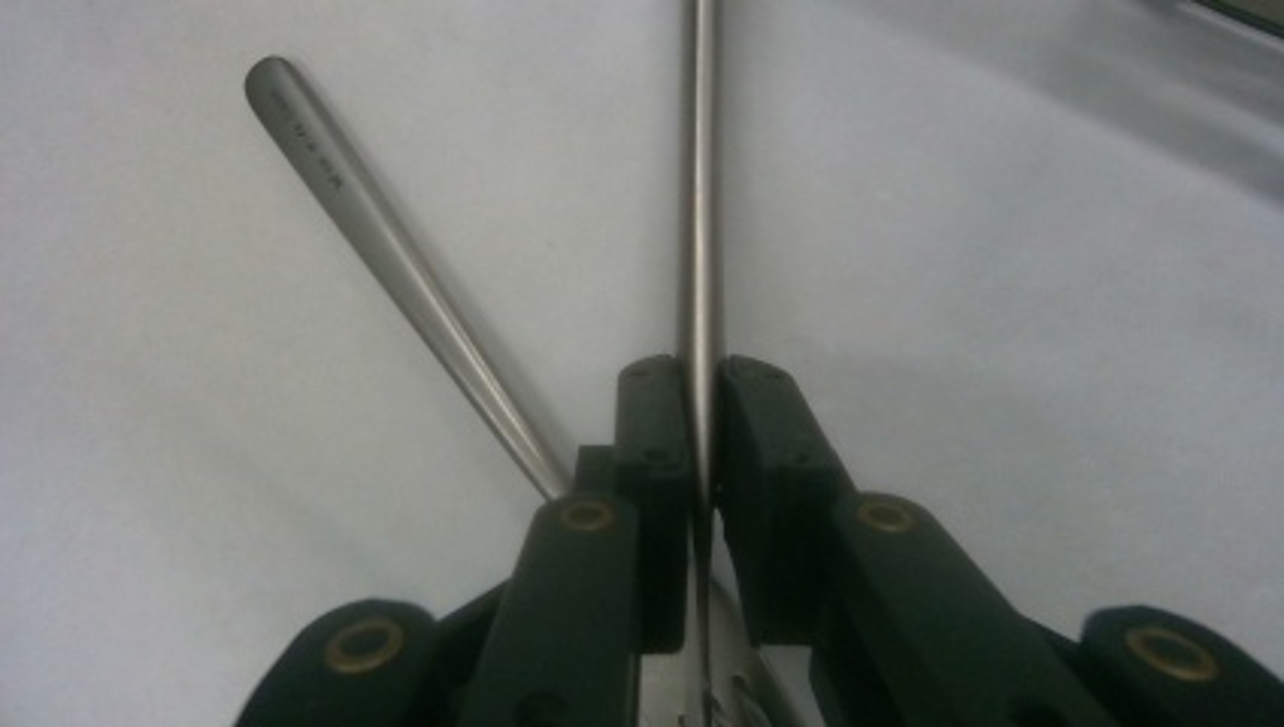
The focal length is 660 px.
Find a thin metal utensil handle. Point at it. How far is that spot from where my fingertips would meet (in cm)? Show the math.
Where the fingertips would meet: at (693, 402), depth ≈ 11.2 cm
Thin metal utensil handle: at (295, 119), depth ≈ 14.2 cm
Ahead = object depth - fingertip depth = 14.2 - 11.2 = 3.0 cm
Right of the fingertips ≈ -8.4 cm
Down from the fingertips ≈ -6.0 cm
Total distance = √(ahead² + right² + down²) = √(3.0² + (-8.4)² + (-6.0)²) = 10.7 cm
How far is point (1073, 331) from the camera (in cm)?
11.0
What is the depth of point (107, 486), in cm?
14.4
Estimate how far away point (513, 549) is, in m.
0.125
